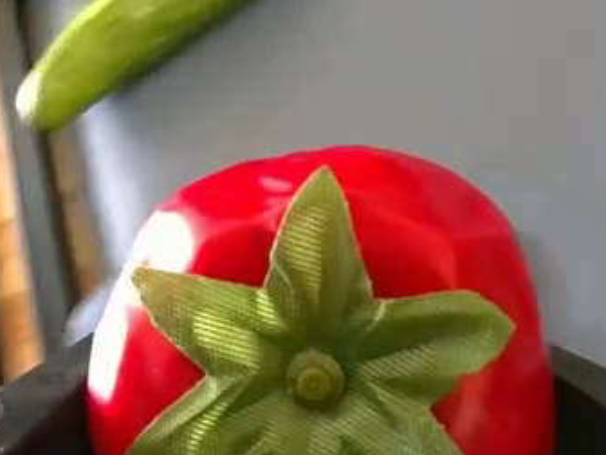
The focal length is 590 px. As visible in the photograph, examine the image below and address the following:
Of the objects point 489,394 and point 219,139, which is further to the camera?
point 219,139

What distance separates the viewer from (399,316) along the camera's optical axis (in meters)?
0.066

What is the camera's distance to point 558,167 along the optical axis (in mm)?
246

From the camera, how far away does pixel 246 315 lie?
66 mm

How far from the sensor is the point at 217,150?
0.290m

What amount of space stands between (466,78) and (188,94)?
0.137 metres

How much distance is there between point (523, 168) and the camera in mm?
249

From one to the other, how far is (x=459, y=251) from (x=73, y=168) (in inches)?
11.32

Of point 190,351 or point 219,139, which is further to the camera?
point 219,139

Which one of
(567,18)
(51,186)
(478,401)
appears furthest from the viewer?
(51,186)

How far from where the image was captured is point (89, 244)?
0.984 feet

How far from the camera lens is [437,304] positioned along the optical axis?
0.217ft

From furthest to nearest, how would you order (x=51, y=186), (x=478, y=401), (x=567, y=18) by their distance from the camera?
(x=51, y=186) → (x=567, y=18) → (x=478, y=401)

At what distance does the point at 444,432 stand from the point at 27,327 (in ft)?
0.918

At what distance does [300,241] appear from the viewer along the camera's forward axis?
0.066m

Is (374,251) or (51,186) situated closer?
(374,251)

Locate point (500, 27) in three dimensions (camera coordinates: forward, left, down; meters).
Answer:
(0.267, -0.086, -0.088)

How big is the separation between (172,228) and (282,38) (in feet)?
0.792

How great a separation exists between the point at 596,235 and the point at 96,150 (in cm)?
24.4

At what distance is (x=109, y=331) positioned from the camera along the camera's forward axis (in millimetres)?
72

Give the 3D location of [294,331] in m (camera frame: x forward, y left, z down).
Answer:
(0.066, 0.001, 0.012)

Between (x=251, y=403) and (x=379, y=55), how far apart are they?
0.788 feet

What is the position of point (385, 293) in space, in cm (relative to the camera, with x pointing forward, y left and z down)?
(6.9, -0.9, 0.8)
